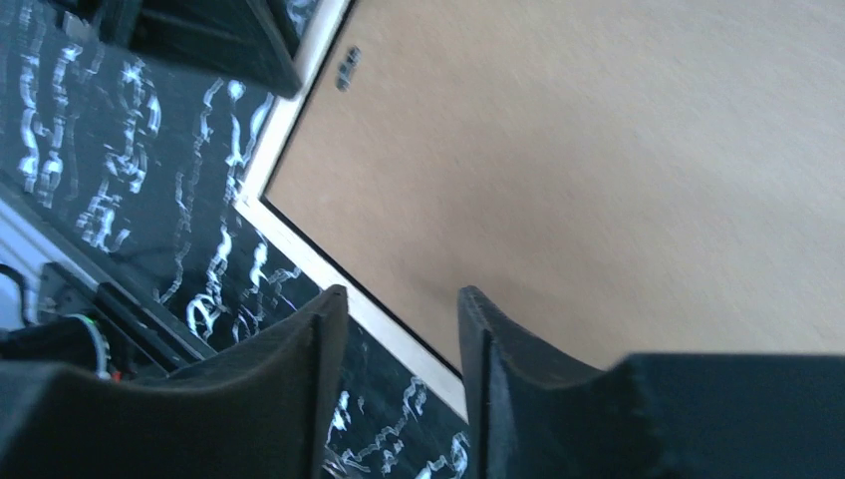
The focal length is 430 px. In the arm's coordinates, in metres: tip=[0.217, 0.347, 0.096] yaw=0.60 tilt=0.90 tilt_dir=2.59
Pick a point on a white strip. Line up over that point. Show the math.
White strip: pixel (423, 364)
Spot straight below the gripper: (471, 269)
Offset right in the image: about -0.021 m
Offset up in the image: about -0.049 m
Image right, in the arm's axes = (cos(yaw), sin(yaw)) = (cos(0.60), sin(0.60)) = (0.825, 0.565)
Image up, in the arm's axes = (-sin(yaw), cos(yaw)) = (-0.565, 0.825)
Move = offset right * image right + offset up * image up = -0.021 * (0.825, 0.565) + (-0.049) * (-0.565, 0.825) = (0.010, -0.052) m
New position = tip + move = (0.217, 0.347) + (0.010, -0.052) = (0.227, 0.295) m
Length of the move = sqrt(0.010^2 + (-0.052)^2) = 0.053 m
Already lined up (within 0.02 m)? 0.053 >= 0.02, so no
